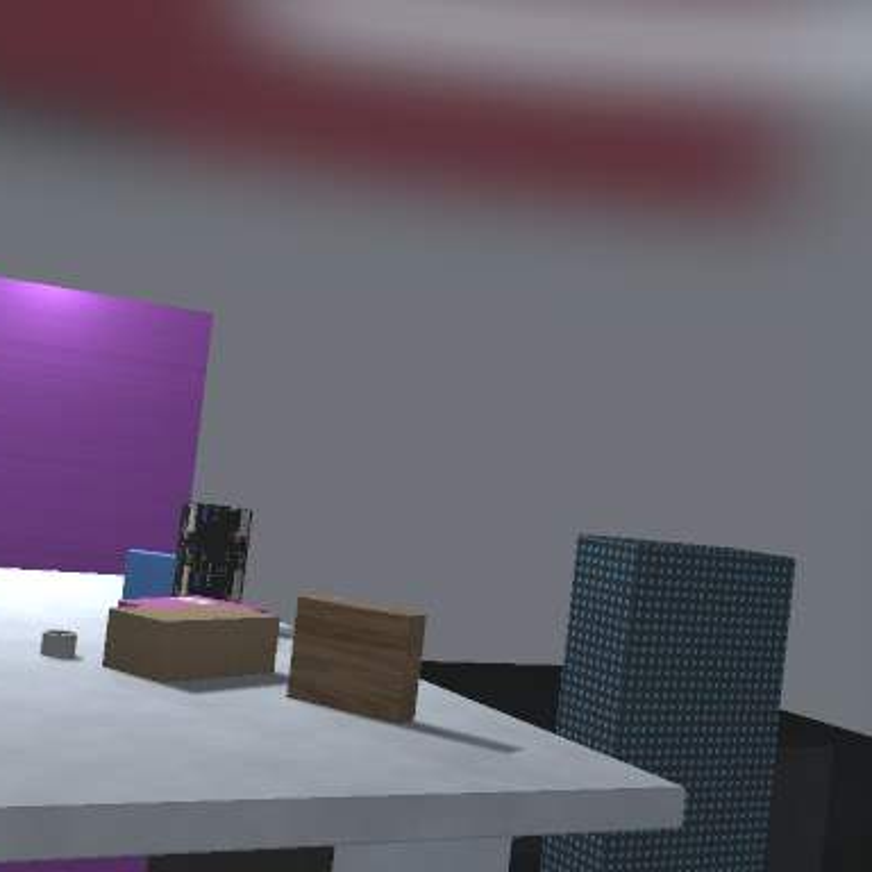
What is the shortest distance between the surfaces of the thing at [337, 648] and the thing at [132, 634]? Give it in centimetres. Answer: ~8.3cm
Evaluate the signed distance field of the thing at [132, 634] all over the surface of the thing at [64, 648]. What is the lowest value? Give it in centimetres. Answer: ~4.3cm
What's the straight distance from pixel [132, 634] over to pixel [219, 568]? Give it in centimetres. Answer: ~34.0cm
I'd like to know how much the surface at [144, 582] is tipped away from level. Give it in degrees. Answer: ~90°
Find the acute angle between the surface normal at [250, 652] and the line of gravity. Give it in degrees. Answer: ~90°
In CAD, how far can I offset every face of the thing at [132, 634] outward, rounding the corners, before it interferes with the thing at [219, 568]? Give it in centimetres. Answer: ~20.6cm
